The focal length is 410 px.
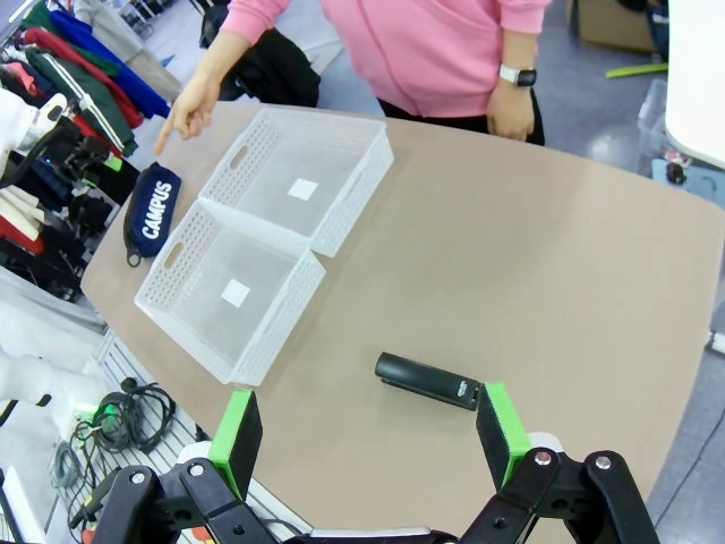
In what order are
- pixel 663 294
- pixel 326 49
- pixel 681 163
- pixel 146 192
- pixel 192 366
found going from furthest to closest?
pixel 326 49 → pixel 681 163 → pixel 146 192 → pixel 192 366 → pixel 663 294

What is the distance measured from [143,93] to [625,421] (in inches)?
86.69

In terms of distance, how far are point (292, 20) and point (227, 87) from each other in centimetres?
154.6

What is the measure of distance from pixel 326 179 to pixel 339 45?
7.647 feet

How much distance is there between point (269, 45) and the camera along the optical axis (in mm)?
1805

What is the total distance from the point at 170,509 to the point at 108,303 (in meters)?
0.883

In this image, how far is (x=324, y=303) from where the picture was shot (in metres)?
0.571

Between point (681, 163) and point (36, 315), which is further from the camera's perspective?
point (36, 315)

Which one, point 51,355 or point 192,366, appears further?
point 51,355

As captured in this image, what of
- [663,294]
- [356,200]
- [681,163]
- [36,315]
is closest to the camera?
[663,294]

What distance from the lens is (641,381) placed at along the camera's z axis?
0.368 meters

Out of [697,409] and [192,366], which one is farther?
[697,409]

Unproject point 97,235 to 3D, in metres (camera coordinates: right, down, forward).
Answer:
(-2.070, -0.348, 2.742)

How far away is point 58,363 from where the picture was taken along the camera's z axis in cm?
166.1

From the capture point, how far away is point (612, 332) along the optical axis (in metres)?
0.404

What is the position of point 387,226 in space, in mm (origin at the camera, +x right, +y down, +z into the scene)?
(36, -77, 584)

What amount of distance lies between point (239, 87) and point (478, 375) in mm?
2096

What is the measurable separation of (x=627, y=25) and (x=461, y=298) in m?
1.975

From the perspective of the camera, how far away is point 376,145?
56.9 centimetres

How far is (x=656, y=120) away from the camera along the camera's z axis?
1.343 m

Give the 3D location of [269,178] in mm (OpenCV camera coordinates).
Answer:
(-173, -187, 731)

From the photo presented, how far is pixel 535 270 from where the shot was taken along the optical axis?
18.57 inches

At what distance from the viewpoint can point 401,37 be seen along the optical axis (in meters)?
0.606
